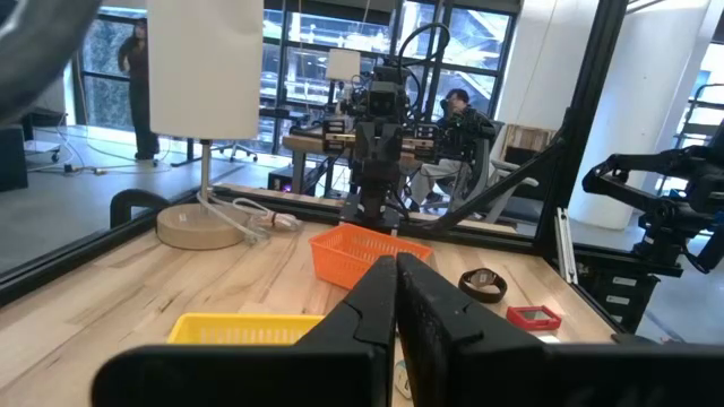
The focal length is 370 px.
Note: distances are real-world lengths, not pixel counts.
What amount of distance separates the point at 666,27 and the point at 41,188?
5.62 metres

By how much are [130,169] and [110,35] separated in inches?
65.39

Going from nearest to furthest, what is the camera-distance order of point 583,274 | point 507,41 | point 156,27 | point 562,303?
point 156,27 → point 562,303 → point 583,274 → point 507,41

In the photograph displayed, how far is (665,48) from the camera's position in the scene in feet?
10.51

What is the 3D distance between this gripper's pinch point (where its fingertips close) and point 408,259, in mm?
9

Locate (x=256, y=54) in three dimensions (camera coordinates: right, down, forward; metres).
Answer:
(-0.162, -0.228, 0.545)

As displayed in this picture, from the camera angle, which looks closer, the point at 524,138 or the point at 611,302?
the point at 611,302

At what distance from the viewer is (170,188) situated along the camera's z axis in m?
3.56

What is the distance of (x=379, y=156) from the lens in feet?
1.83

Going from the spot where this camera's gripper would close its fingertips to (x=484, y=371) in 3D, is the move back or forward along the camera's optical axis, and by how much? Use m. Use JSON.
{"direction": "back", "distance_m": 0.062}

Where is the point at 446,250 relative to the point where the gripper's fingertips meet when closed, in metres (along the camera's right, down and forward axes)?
(0.150, 0.065, 0.605)

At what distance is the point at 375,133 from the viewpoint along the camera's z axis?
580 millimetres

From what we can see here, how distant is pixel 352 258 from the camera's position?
0.49 meters

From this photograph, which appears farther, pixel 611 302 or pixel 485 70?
pixel 485 70

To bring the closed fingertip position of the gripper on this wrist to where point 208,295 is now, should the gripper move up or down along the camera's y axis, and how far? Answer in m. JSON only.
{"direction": "down", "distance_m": 0.090}

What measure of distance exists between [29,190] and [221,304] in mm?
3706

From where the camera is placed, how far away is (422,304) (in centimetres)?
7.5

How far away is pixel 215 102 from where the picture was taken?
1.702 ft

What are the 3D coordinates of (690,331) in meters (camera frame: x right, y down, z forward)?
(1.926, 0.736, 2.141)

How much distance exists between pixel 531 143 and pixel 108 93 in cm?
492.6

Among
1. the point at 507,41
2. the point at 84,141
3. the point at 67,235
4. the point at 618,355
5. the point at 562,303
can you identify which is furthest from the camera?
the point at 84,141

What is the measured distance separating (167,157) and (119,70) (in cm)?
115.5

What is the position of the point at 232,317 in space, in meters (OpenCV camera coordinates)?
(-0.119, 0.099, 0.330)

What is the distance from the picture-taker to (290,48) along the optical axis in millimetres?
4088

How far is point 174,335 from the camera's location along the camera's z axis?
30.0cm

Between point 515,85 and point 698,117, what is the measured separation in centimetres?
168.3
